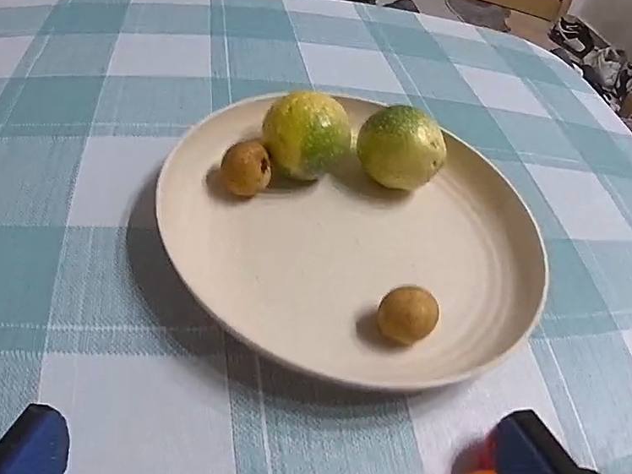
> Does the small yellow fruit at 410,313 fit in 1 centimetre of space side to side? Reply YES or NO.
NO
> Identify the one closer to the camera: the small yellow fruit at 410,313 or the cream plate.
the small yellow fruit
